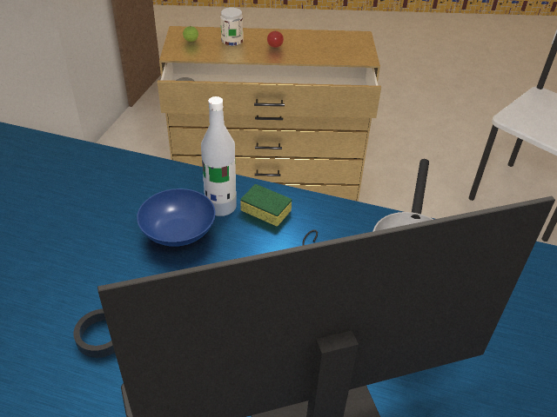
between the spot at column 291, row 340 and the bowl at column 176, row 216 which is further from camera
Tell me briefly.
the bowl at column 176, row 216
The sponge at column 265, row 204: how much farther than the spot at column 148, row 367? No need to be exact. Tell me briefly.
0.63 m behind.
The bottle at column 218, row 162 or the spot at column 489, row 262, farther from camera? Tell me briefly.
The bottle at column 218, row 162 is the more distant one.
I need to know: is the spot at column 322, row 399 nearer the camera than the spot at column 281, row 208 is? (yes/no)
Yes
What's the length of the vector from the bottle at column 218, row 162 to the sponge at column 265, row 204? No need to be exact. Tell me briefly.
Roughly 0.17 m in a straight line.
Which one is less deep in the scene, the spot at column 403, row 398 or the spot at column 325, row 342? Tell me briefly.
It's the spot at column 325, row 342.
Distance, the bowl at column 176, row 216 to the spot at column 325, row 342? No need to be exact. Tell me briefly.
The distance is about 0.68 m.
